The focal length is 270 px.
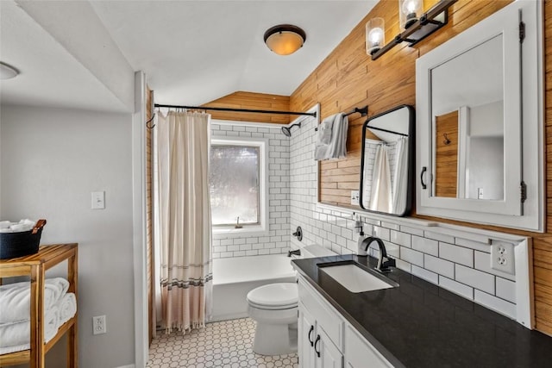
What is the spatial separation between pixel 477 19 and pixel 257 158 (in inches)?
107

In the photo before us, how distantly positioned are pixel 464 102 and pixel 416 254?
2.56 feet

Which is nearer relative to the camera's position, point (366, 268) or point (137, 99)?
point (366, 268)

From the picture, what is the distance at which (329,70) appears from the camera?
2.39 metres

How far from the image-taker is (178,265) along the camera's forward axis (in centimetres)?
250

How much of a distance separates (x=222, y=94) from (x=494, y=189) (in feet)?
9.20

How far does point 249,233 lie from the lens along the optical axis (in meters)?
3.41

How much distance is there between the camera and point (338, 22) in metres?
1.94

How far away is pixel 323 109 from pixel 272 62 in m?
0.68

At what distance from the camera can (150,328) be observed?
240 centimetres

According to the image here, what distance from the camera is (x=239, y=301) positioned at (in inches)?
109

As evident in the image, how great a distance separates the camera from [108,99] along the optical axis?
1.65m

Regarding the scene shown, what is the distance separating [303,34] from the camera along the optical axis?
79.8 inches

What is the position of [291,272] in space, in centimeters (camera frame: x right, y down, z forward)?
(19, 104, 316)

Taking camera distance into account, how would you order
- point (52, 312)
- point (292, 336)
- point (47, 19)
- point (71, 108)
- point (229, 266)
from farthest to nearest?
point (229, 266) → point (292, 336) → point (71, 108) → point (52, 312) → point (47, 19)

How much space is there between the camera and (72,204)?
73.4 inches

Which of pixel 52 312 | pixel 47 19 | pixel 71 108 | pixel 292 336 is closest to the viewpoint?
pixel 47 19

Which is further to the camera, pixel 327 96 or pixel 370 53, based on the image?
pixel 327 96

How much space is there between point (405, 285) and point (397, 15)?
1509 mm

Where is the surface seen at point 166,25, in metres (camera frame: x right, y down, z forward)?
(-0.64, -0.93, 1.58)

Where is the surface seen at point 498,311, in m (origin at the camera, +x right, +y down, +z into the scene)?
(0.86, 0.49, 1.04)

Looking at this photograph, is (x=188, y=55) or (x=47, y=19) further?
(x=188, y=55)

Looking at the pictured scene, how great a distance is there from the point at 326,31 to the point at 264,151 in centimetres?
169
